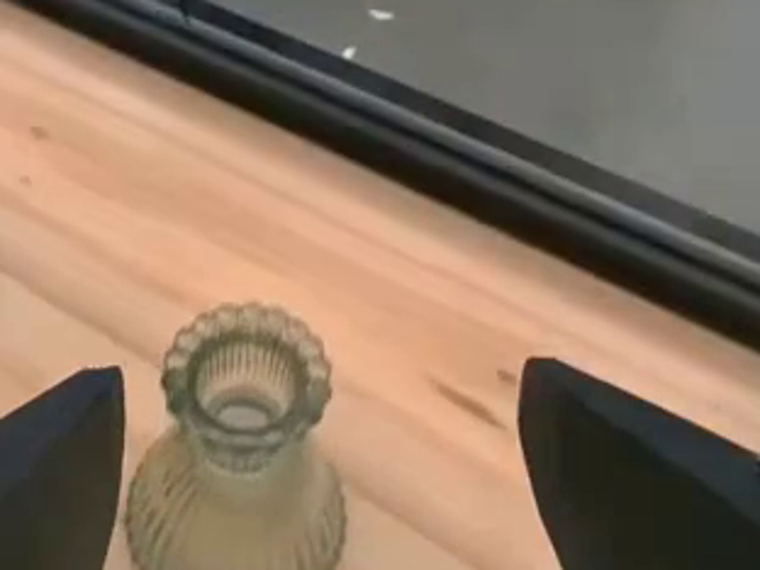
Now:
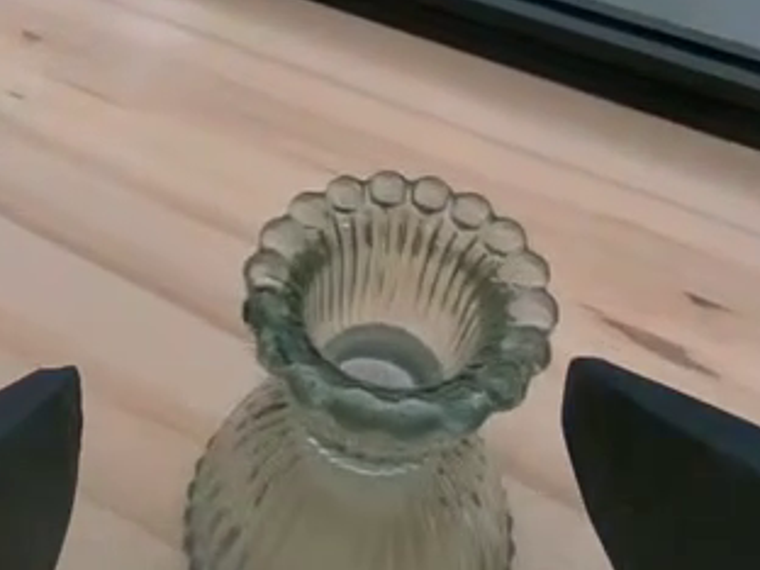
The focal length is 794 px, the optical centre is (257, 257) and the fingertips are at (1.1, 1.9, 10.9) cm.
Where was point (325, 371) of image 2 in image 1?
[202, 418]
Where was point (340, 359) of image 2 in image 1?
[220, 407]
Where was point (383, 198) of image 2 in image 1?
[249, 319]
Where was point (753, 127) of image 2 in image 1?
[576, 251]
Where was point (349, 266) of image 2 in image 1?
[226, 356]
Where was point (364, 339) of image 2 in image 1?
[237, 396]
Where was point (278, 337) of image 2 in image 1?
[178, 397]
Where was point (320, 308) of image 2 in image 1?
[206, 380]
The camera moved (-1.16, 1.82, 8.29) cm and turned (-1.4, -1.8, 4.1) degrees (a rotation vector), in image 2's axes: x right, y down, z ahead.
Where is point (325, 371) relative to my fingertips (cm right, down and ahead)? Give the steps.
Same point in image 1: (202, 418)
Lens distortion: small
With the camera's turn undone = (202, 418) rotated by (1.4, 1.8, -4.1) degrees = (238, 400)
Parallax in x = 238 - 325 = -87 px
Pixels from centre = 238 - 257 = -19 px
Depth = (focal length * move right - pixels from centre * move ahead) / parallax = (794 * (-1.16) - (-19) * 8.29) / (-87) = (-921.04 - (-157.51)) / (-87) = -763.53 / (-87) = 8.8 cm
Right of the camera = (x - centre x) * depth / focal length = (325 - 257) * 8.8 / 794 = 0.8 cm
Down from the camera = (y - centre y) * depth / focal length = (371 - 257) * 8.8 / 794 = 1.3 cm
Offset = (right, down, depth) - fingertips = (0.8, 1.3, 8.8) - (1.1, 1.9, 10.9) = (-0.3, -0.6, -2.1) cm
Is that point where the fingertips would close? maybe
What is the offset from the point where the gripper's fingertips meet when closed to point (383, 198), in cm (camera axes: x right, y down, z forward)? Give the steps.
Same point in image 1: (249, 319)
Lens distortion: small
With the camera's turn undone = (249, 319) rotated by (1.4, 1.8, -4.1) degrees = (278, 299)
Parallax in x = 278 - 383 = -105 px
Pixels from centre = 278 - 257 = 21 px
Depth = (focal length * move right - pixels from centre * move ahead) / parallax = (794 * (-1.16) - 21 * 8.29) / (-105) = (-921.04 - 174.09) / (-105) = -1095.13 / (-105) = 10.4 cm
Right of the camera = (x - centre x) * depth / focal length = (383 - 257) * 10.4 / 794 = 1.7 cm
Down from the camera = (y - centre y) * depth / focal length = (198 - 257) * 10.4 / 794 = -0.8 cm
Offset = (right, down, depth) - fingertips = (1.7, -0.8, 10.4) - (1.1, 1.9, 10.9) = (0.6, -2.7, -0.5) cm
Is that point where the fingertips would close? no
